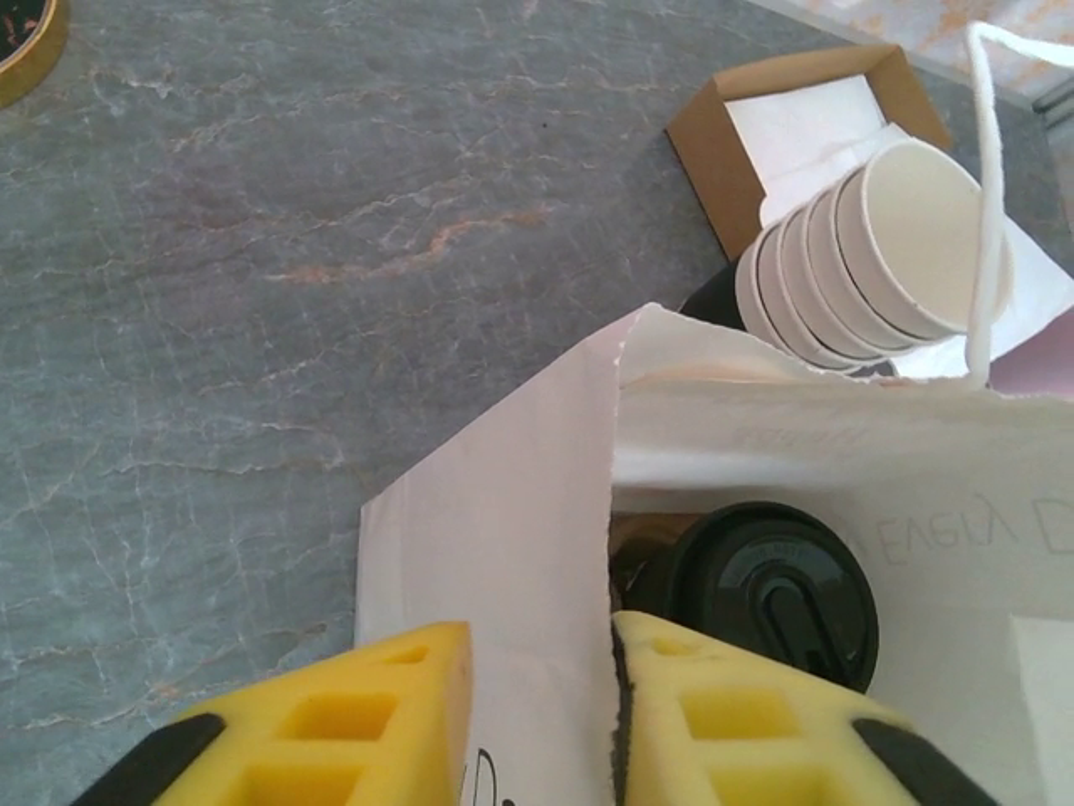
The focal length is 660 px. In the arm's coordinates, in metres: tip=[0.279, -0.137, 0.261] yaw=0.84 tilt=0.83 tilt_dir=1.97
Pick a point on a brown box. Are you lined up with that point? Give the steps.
Brown box: pixel (707, 141)
Going straight down, the gripper lands at: (319, 611)
Offset right in the image ≈ 0.224 m
Offset up in the image ≈ 0.301 m
Image right, in the arm's axes = (cos(yaw), sin(yaw)) = (cos(0.84), sin(0.84)) = (0.667, 0.745)
Image up, in the arm's axes = (-sin(yaw), cos(yaw)) = (-0.745, 0.667)
Move = offset right × image right + offset up × image up = 0.224 × (0.667, 0.745) + 0.301 × (-0.745, 0.667) = (-0.075, 0.368) m
Target = tip + move = (0.279, -0.137) + (-0.075, 0.368) = (0.204, 0.231) m
Length of the move = √((-0.075)² + 0.368²) = 0.376 m
Lined up (within 0.02 m)? 0.376 ≥ 0.02, so no
